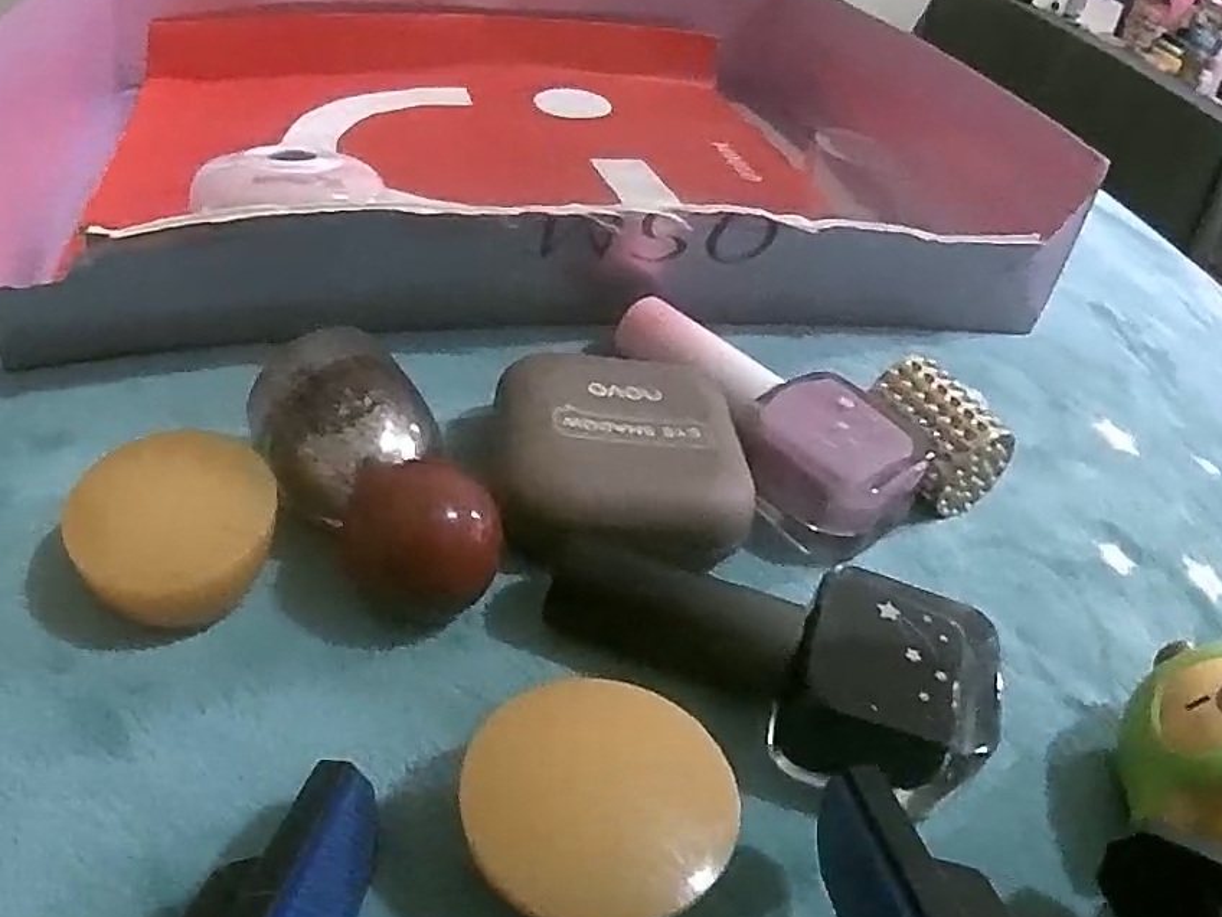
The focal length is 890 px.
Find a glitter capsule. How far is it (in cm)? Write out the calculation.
Location: (340, 407)
Edge pixels: (271, 467), (399, 366)
Span in pixels = √((399 − 271)² + (467 − 366)²) = 163 px
Real span ≈ 2.9 cm
Distance from the camera = focal length × real span / span in pixels = 890 × 2.9 / 163 = 15.8 cm
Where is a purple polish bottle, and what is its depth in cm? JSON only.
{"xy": [829, 456], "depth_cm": 17.2}
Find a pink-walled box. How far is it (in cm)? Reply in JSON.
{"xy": [513, 284], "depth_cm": 19.6}
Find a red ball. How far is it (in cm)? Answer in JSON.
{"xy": [422, 534], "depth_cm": 13.7}
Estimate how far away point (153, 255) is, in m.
0.15
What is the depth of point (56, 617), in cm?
13.3
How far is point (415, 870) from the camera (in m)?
0.12
